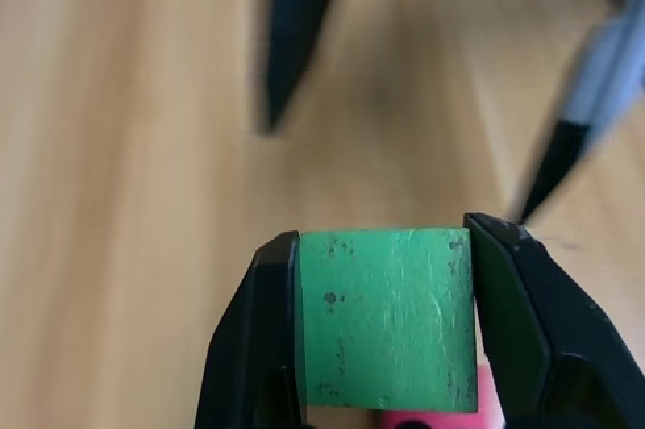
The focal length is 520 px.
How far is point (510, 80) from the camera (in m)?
0.307
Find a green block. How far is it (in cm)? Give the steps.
Location: (387, 298)
Endpoints: (384, 231), (389, 409)
Size in the image = sqrt((389 - 384)**2 + (409 - 231)**2) = 178 px
Physical size ~ 4.2 cm
Distance = focal length * physical size / size in the image = 520 * 4.2 / 178 = 12.3 cm
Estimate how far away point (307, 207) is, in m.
0.289
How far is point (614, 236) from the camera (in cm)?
26.0
